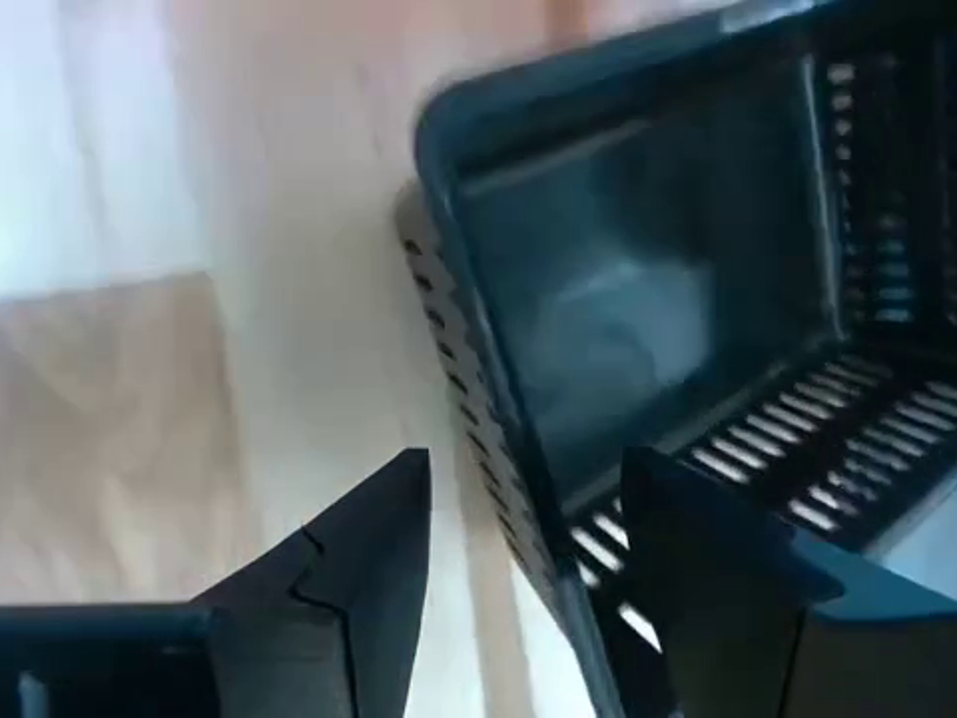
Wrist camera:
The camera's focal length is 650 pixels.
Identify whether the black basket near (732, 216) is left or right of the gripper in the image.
Right
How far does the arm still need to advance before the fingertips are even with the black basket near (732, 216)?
Approx. 8.2 cm
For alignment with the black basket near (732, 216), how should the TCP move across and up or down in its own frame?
Right 6.2 cm; up 3.4 cm
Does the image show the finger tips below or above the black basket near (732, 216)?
Below
